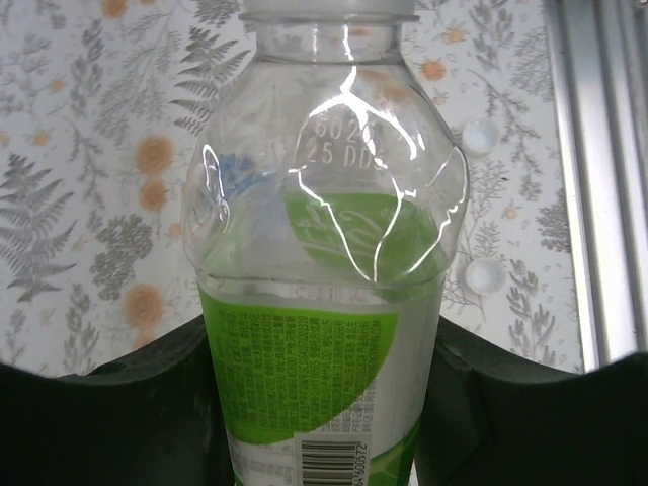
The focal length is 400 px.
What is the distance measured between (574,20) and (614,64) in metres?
0.052

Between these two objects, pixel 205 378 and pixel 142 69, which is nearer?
pixel 205 378

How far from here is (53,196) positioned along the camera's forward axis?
1.307ft

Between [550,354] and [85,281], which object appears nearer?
[550,354]

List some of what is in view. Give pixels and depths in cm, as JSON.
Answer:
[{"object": "green label", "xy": [304, 375], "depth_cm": 7.8}]

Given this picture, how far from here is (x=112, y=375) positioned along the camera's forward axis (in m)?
0.069

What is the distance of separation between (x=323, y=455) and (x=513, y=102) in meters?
0.353

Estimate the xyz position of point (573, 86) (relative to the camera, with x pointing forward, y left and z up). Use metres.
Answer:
(0.340, -0.220, 0.136)

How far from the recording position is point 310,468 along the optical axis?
0.088 meters

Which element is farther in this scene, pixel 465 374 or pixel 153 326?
pixel 153 326

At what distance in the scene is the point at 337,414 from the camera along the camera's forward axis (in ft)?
0.266

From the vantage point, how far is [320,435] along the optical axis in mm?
84

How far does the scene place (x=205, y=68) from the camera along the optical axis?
1.285 feet

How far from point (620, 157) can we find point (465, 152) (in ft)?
0.411

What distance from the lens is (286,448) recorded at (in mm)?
86

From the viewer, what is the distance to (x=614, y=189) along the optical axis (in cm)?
32.6

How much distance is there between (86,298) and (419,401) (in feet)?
1.257

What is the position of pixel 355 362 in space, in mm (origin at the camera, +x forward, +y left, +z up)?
(75, -7, -23)
